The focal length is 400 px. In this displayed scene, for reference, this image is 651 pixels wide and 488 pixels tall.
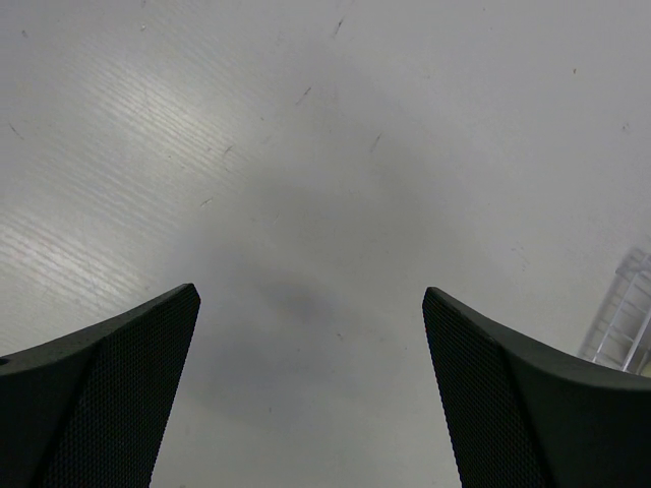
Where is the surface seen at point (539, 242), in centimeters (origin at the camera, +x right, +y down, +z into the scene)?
(19.8, -0.4, 36.3)

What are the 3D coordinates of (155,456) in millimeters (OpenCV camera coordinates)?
(-49, 62, 115)

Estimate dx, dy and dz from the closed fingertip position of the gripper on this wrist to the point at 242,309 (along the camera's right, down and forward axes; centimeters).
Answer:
(-5.3, 2.8, 14.1)

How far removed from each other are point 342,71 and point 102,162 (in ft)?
0.587

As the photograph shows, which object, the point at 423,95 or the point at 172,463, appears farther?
the point at 423,95

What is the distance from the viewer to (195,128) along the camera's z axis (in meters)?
0.270

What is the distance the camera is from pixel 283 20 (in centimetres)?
28.0

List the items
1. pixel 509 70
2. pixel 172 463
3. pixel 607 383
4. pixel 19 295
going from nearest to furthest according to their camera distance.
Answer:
pixel 607 383 < pixel 19 295 < pixel 172 463 < pixel 509 70

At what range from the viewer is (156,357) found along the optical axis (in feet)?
0.372

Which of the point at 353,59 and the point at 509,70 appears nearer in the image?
the point at 353,59

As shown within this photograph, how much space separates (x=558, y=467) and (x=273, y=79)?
0.276 meters

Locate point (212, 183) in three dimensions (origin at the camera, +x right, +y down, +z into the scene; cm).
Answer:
(-7.8, -4.4, 27.6)

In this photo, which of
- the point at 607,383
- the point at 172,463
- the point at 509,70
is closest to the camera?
the point at 607,383

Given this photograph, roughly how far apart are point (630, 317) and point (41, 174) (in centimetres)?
53.1

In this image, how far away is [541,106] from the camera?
0.349 meters

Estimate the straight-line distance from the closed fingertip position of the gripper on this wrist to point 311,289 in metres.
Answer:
0.156

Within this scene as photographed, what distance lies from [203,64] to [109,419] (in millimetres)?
243

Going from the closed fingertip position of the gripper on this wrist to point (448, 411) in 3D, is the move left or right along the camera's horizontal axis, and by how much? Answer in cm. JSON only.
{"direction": "right", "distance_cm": 4.5}

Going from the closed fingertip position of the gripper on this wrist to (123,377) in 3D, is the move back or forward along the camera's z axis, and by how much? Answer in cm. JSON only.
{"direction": "back", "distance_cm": 5.4}

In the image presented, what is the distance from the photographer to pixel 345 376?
1.044 feet

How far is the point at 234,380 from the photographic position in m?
0.292

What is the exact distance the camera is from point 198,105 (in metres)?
0.269

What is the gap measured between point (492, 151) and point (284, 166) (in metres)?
0.181

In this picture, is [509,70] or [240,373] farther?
[509,70]

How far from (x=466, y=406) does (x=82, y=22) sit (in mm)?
297

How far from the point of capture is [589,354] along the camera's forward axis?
0.394m

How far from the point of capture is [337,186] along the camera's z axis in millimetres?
303
